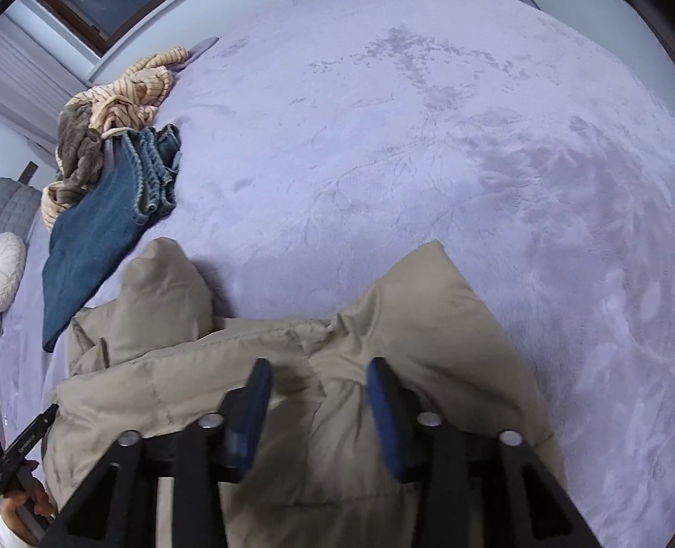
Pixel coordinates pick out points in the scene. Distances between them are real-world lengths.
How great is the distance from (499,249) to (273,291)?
0.157 metres

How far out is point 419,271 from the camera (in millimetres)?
125

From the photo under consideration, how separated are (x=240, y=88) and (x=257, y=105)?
10.9 cm

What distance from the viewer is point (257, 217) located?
240 mm

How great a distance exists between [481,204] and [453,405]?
0.137m

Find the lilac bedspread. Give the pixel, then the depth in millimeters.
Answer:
[418,165], 210 millimeters

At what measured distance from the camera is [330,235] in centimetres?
20.5

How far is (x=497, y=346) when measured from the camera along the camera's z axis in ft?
0.329

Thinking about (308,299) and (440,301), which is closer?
(440,301)

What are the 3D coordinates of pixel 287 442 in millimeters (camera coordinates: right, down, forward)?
(-22, 77, 112)

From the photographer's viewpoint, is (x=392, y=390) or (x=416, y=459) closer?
(x=416, y=459)

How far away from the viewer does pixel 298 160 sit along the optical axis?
26.1 cm

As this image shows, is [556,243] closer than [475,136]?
Yes

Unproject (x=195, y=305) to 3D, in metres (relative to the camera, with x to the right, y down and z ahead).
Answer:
(-0.087, 0.019, 0.158)

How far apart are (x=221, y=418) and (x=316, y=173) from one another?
0.714 ft

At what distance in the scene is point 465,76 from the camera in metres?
0.247

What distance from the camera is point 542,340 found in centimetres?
12.9

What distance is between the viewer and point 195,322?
6.01 inches
